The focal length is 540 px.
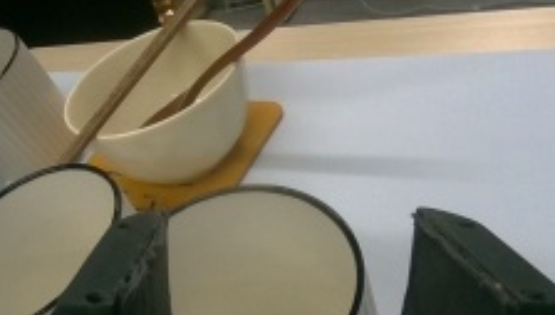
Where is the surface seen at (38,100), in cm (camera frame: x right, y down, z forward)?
(-16.6, -3.9, 36.8)

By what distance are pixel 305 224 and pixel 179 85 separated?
0.235 meters

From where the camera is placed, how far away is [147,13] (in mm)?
1675

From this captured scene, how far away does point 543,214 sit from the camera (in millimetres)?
269

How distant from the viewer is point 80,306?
0.067m

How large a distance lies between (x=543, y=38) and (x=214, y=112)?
252 millimetres

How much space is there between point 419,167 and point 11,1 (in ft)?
4.084

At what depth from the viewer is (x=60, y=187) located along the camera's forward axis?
0.241 metres

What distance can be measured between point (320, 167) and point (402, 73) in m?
0.099

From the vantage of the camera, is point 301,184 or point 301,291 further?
point 301,184

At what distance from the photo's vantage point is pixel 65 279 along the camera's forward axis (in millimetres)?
254

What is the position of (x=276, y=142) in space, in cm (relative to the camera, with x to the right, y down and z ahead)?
(-0.2, -0.9, 36.8)

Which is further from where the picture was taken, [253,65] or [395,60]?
[253,65]

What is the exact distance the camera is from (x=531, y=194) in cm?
28.0

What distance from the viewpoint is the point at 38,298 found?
0.808 ft

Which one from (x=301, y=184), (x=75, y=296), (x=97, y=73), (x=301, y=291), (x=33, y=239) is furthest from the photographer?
(x=97, y=73)

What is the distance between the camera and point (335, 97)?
0.386 m

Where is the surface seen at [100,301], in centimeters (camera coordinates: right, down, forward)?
(-2.4, 1.9, 6.9)

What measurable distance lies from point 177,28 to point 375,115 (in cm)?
14.5

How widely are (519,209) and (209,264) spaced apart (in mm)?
161

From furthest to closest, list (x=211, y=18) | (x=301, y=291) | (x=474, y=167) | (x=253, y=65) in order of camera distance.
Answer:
(x=211, y=18) > (x=253, y=65) > (x=474, y=167) > (x=301, y=291)

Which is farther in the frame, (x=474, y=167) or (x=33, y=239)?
(x=474, y=167)

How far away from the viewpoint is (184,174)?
0.333 meters
